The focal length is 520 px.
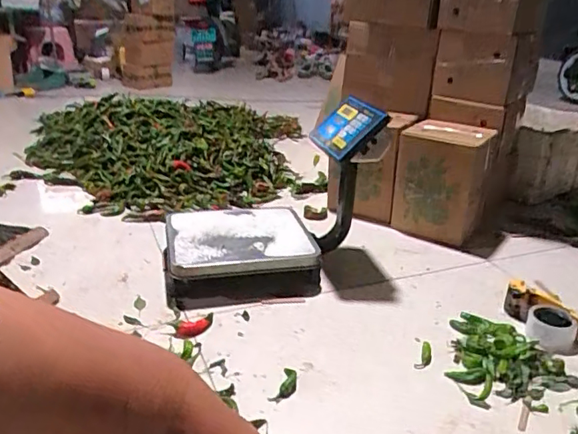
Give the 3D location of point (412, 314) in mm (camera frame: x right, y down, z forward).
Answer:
(265, 208, 1122)

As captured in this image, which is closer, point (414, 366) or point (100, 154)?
point (414, 366)

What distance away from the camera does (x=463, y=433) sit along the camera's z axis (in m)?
0.822

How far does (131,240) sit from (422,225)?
84.0cm

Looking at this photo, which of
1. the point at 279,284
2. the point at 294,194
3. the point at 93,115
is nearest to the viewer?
the point at 279,284

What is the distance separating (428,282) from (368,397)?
0.412m

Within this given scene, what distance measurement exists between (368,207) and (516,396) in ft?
2.426

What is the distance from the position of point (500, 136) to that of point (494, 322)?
617 mm

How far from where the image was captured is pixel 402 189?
1441 millimetres

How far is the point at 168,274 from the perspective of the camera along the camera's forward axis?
123.4 cm

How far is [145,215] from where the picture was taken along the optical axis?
5.131 feet

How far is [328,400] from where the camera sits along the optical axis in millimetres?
919

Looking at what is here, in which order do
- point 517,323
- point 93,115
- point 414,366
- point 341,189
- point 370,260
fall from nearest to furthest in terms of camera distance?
1. point 414,366
2. point 517,323
3. point 370,260
4. point 341,189
5. point 93,115

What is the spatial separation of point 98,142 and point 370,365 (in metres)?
1.628

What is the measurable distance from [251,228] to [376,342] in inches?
18.08

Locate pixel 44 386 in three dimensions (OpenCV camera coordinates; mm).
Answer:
(-114, 79, 245)

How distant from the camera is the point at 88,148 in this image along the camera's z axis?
2.084 metres

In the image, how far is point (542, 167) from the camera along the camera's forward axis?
1637 millimetres

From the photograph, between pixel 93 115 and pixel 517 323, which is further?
pixel 93 115

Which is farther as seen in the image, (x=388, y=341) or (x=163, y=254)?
(x=163, y=254)

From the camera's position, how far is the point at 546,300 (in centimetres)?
107.9

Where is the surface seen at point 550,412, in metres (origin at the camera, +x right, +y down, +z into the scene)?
(0.434, 0.325, 0.869)

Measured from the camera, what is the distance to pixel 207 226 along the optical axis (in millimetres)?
1315
